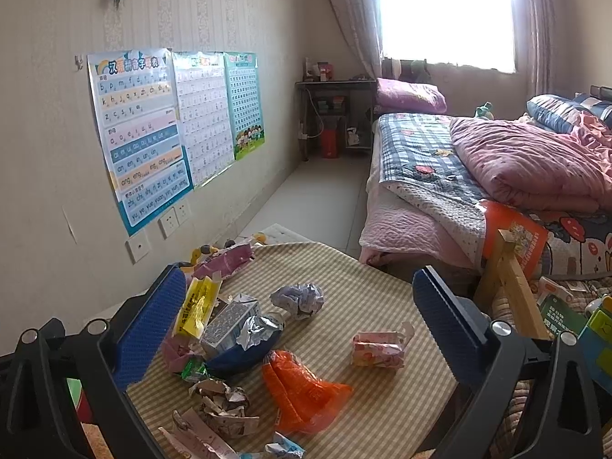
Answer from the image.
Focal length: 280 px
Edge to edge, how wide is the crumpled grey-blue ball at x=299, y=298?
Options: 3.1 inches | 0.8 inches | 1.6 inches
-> 3.1 inches
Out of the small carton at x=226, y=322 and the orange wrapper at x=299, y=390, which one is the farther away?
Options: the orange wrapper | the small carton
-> the small carton
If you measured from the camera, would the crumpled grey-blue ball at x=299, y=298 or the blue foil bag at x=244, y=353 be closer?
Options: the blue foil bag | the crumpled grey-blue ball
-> the blue foil bag
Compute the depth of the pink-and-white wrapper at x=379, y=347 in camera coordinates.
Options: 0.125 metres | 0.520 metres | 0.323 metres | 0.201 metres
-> 0.323 metres
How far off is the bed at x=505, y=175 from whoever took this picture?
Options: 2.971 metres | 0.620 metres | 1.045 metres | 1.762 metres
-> 0.620 metres
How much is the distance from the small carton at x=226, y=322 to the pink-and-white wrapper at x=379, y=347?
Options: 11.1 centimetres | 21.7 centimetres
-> 21.7 centimetres
